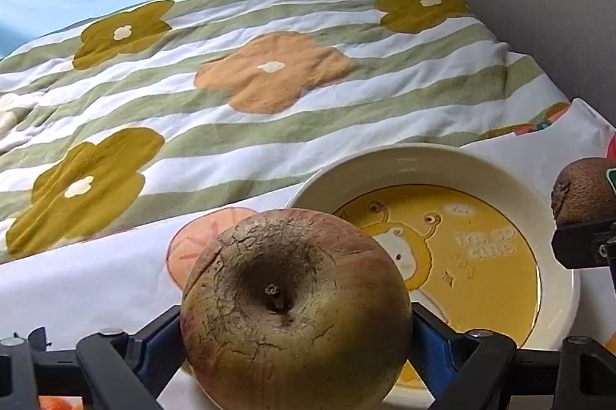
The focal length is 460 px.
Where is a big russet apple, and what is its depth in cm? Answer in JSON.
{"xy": [297, 320], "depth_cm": 11.4}
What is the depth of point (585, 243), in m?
0.15
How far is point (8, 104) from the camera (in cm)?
89.3
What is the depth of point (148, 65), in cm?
90.9
